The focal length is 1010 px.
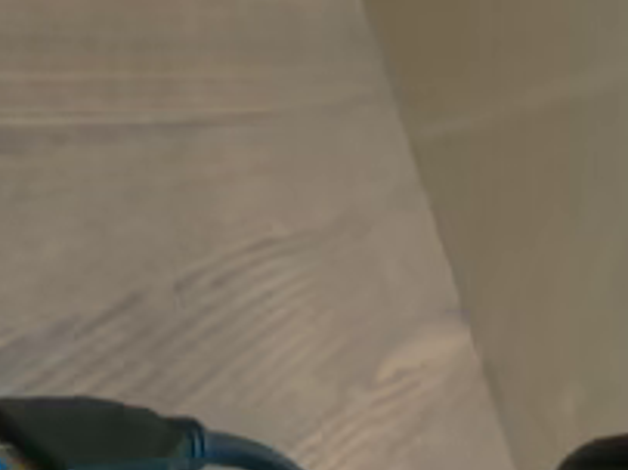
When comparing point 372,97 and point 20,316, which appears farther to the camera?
point 372,97

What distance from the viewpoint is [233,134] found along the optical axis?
65.2cm

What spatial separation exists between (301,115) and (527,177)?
10.58 inches

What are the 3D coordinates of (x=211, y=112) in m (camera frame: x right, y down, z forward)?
(-0.065, -0.078, 0.634)

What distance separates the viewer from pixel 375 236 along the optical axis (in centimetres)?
81.7

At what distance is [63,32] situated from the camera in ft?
1.691

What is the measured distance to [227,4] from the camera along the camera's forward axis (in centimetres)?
69.3

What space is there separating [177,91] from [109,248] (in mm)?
137

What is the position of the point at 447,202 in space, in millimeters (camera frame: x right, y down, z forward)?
(125, -32, 962)

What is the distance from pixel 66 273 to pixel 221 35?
0.853ft

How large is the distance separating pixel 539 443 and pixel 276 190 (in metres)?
0.432

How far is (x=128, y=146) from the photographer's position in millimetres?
541

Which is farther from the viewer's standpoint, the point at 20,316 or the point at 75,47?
the point at 75,47

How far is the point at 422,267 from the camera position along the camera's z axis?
0.896m

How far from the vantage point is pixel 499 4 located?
0.912 m

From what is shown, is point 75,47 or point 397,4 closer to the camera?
point 75,47

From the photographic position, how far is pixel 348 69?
2.861 feet

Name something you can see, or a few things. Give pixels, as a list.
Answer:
- blue-tongued USB plug (44, 465)
